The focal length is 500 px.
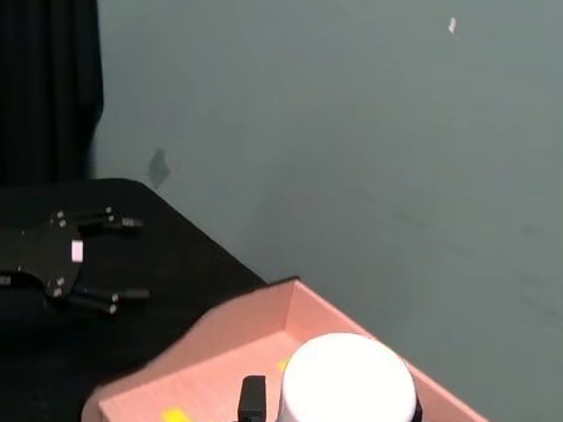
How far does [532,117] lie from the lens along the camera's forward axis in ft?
1.29

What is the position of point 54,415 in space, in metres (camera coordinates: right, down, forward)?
(-0.194, 0.175, 0.421)

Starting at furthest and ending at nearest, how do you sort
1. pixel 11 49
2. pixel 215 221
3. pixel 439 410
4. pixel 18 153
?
1. pixel 18 153
2. pixel 11 49
3. pixel 215 221
4. pixel 439 410

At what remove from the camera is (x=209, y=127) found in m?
0.74

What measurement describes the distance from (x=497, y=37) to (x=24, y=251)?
1.370 ft

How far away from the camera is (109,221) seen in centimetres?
44.8

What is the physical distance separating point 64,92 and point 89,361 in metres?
0.64

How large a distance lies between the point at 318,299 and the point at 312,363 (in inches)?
11.17

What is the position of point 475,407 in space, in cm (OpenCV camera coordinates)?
(19.1, 19.4, 46.6)

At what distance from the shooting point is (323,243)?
594 millimetres

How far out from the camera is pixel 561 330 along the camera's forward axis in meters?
0.40

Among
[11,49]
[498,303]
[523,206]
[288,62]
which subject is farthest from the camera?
[11,49]

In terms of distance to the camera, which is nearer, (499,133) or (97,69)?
(499,133)

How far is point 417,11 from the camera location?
0.46 meters

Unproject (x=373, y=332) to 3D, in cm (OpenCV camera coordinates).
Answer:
(10.5, 13.9, 55.3)

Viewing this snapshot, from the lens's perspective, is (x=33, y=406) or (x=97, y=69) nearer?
(x=33, y=406)

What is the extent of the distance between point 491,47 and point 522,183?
117 millimetres

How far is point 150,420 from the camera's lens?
1.088 feet

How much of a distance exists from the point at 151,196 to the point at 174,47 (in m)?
0.25

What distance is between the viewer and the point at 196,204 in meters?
0.80

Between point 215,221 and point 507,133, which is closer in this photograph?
point 507,133

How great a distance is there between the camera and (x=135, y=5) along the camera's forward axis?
2.784 ft

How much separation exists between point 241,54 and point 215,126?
0.377ft
